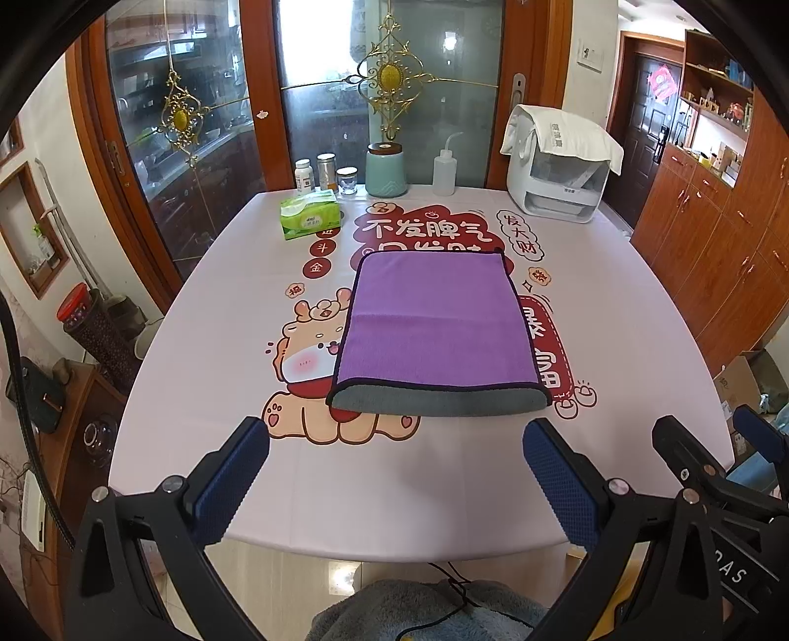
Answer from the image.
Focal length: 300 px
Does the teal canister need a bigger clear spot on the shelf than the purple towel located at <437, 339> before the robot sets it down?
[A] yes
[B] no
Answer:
B
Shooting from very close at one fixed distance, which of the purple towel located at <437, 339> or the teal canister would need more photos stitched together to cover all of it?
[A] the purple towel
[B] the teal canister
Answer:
A
